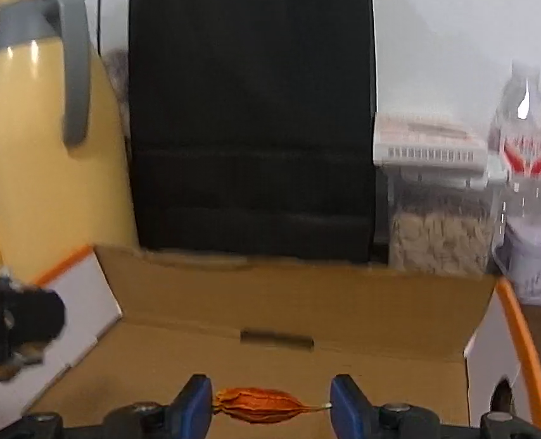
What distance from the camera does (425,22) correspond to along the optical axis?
1.571 feet

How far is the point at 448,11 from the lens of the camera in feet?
1.533

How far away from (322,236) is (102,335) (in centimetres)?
22.8

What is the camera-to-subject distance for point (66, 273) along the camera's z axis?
0.347m

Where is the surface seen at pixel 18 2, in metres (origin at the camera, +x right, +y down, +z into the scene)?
(-0.216, -0.196, 0.337)

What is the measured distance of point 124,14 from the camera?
55.9 centimetres

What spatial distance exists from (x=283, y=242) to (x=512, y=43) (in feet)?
1.133

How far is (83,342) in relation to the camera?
1.142ft

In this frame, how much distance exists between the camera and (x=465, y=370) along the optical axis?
31.0 centimetres

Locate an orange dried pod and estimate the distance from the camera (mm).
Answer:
(265, 405), 154 mm

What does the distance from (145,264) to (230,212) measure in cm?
13.5

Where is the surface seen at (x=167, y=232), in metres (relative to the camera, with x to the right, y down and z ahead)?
(-0.113, 0.013, 0.512)

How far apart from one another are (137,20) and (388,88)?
286mm

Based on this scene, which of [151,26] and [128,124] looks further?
[128,124]

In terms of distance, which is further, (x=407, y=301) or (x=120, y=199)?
(x=120, y=199)

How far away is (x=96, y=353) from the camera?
350 millimetres

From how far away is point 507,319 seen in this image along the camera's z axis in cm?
26.0

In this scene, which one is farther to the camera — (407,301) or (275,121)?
(275,121)
